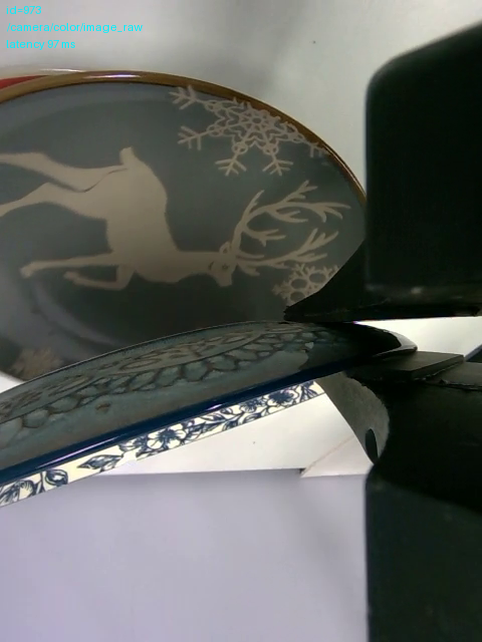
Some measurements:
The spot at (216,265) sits 18.5 cm from the camera.
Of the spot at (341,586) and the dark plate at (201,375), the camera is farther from the spot at (341,586).
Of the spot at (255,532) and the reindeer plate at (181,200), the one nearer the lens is the reindeer plate at (181,200).
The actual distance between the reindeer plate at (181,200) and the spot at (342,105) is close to 7.9 cm.
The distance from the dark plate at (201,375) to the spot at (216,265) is 10.1 cm.
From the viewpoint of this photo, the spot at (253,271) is 19.2 cm away.
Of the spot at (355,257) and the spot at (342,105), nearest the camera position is the spot at (355,257).
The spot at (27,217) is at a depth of 14.2 cm.
